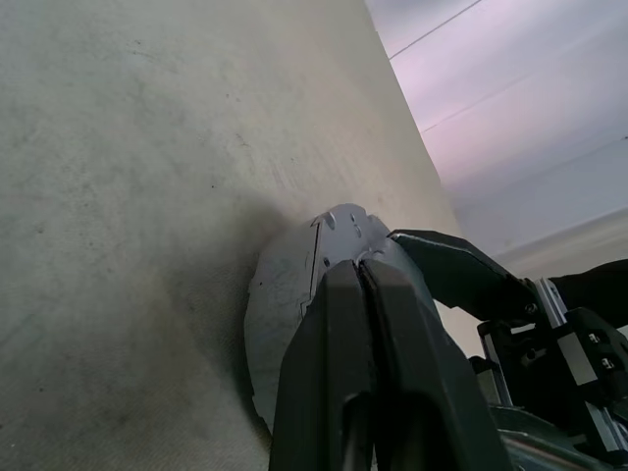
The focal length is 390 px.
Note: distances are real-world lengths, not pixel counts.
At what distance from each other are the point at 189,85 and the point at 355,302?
0.410ft

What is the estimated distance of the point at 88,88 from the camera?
0.113 m

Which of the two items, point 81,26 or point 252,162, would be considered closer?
point 81,26

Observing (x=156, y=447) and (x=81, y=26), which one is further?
(x=81, y=26)

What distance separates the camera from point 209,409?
0.349 ft

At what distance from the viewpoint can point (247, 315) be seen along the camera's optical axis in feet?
0.387

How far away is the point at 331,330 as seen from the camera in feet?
0.217

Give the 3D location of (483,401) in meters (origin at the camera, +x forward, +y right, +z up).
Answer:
(0.059, 0.026, -0.025)

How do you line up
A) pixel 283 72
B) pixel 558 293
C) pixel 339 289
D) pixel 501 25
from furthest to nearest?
pixel 501 25 > pixel 283 72 > pixel 558 293 > pixel 339 289

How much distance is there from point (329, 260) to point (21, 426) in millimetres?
81

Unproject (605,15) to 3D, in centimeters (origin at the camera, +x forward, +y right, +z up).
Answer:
(85.7, 65.5, 50.5)

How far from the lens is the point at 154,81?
0.454ft

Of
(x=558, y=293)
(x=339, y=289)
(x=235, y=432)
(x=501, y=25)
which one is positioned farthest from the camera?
(x=501, y=25)

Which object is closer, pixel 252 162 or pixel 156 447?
pixel 156 447

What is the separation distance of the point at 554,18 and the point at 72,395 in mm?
1161

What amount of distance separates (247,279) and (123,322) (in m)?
0.050

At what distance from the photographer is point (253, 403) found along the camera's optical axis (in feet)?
0.390

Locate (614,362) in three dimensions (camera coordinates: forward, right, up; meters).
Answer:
(0.124, 0.097, -0.040)

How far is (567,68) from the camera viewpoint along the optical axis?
3.166 ft

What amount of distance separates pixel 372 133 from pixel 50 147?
0.296 meters

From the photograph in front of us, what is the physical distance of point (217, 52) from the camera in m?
0.181

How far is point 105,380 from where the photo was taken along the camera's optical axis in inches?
3.42

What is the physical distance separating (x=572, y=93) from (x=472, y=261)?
3.658 ft
